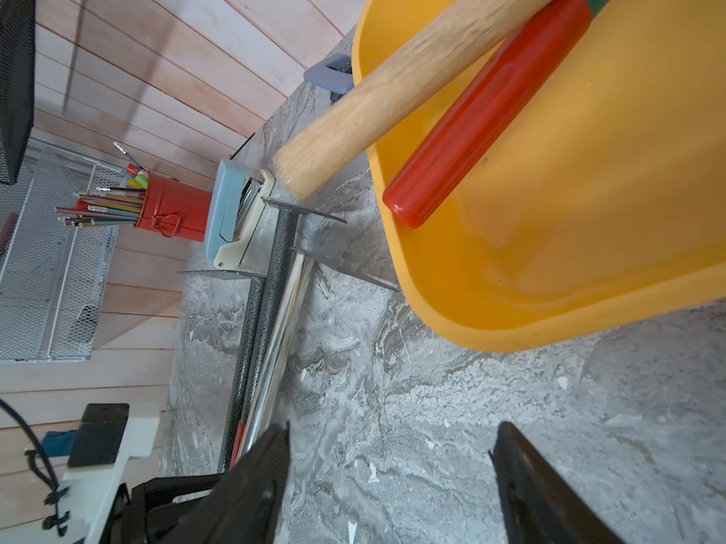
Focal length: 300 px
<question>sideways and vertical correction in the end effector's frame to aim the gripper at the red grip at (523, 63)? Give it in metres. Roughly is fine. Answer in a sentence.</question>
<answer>The sideways and vertical offset from the gripper's axis to the red grip at (523, 63) is 0.05 metres right and 0.10 metres up.</answer>
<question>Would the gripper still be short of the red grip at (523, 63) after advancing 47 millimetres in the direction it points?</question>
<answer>yes</answer>
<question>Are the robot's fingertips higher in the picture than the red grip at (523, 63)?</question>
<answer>No.</answer>
